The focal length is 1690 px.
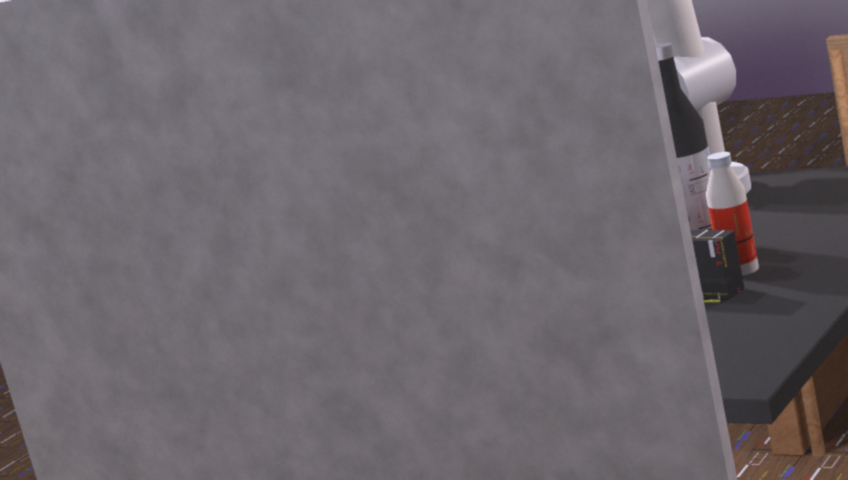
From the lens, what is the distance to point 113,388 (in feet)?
7.124

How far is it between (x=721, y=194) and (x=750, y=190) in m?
0.416

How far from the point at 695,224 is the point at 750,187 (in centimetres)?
31.2

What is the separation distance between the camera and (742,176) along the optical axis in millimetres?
2595

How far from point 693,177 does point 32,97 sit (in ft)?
2.929

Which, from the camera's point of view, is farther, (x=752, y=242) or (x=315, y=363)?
(x=752, y=242)

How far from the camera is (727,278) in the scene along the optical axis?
2.173 m

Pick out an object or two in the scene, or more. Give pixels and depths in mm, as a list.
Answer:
- bottle (731, 208): 2229 mm

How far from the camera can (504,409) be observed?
184.9 centimetres

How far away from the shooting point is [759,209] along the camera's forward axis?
252.1cm

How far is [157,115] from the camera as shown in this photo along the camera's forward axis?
6.450ft

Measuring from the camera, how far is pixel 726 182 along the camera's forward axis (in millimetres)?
2226

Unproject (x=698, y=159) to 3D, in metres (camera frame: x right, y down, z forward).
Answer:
(0.377, -0.111, 2.323)

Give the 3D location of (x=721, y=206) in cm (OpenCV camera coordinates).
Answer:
(39.3, -4.4, 223.1)

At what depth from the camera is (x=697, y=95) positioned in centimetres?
254.0

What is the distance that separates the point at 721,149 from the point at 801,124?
13.219 feet

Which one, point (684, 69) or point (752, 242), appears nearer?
point (752, 242)

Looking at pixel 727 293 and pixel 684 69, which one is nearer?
pixel 727 293
